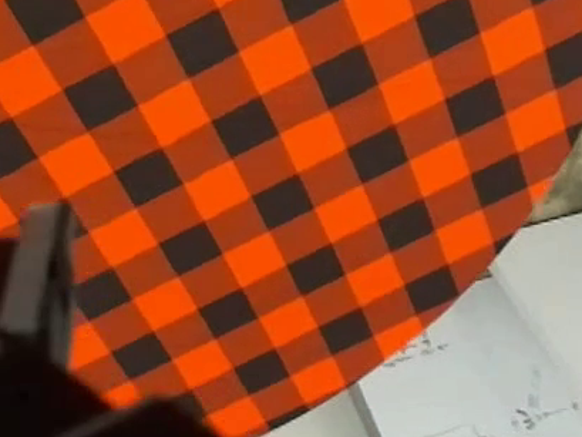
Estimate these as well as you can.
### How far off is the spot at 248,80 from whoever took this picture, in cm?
Approx. 74.5 centimeters.

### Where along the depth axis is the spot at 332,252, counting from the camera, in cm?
Approx. 87.4 centimeters.

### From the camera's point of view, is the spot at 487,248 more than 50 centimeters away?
Yes.

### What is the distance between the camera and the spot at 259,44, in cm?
Approx. 72.9 centimeters.

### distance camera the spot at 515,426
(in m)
Approx. 1.812 meters.

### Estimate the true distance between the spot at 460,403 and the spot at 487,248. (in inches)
Approx. 39.0 inches.

